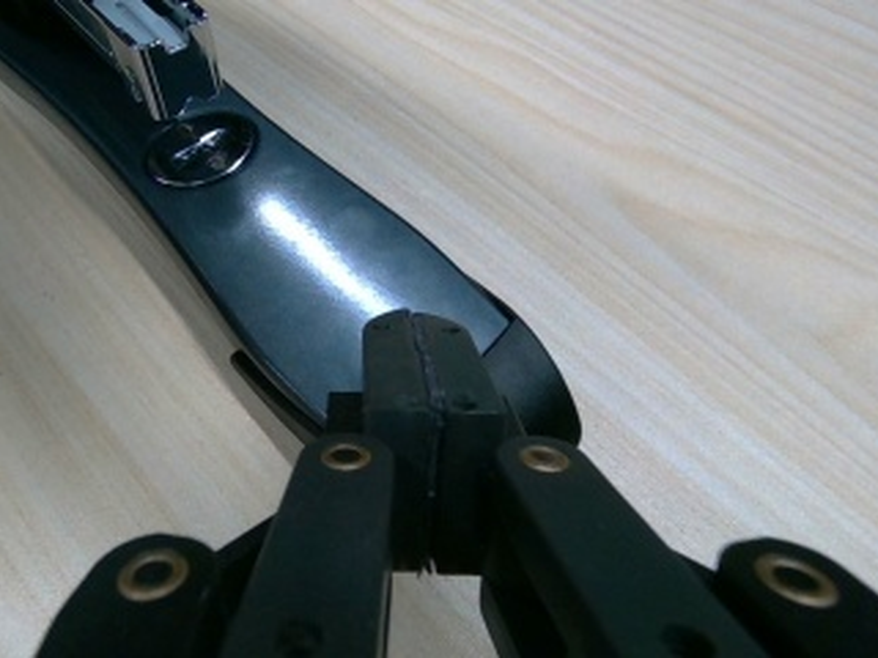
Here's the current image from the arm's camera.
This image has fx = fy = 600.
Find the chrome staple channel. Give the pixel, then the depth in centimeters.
(x=146, y=47), 12.1 cm
